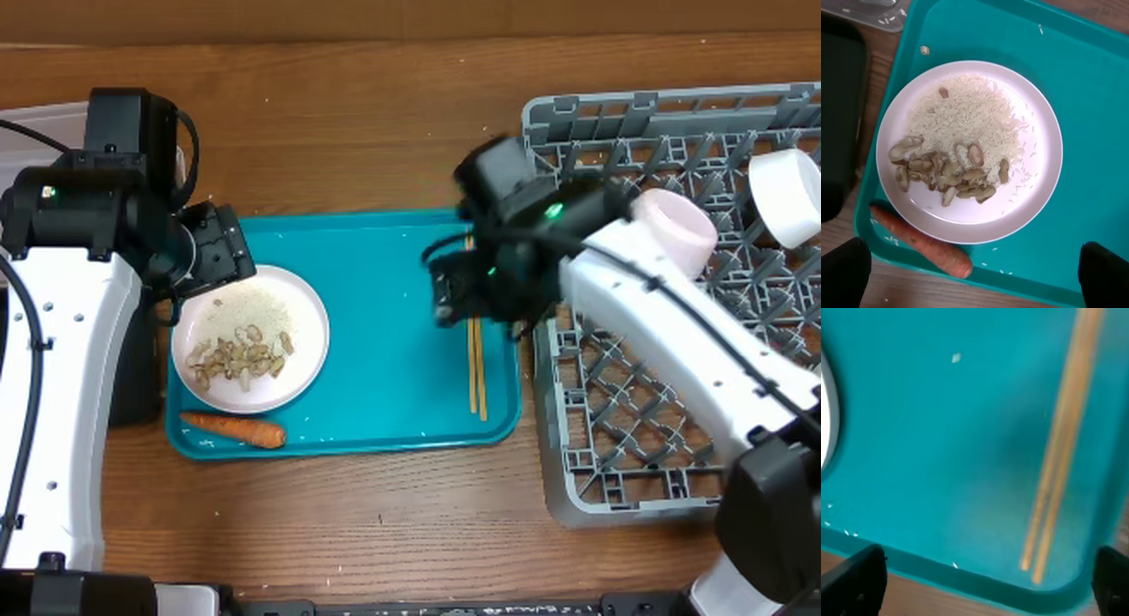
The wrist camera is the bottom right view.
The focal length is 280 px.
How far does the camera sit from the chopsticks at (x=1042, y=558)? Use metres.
0.220
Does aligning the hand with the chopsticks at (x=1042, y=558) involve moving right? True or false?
true
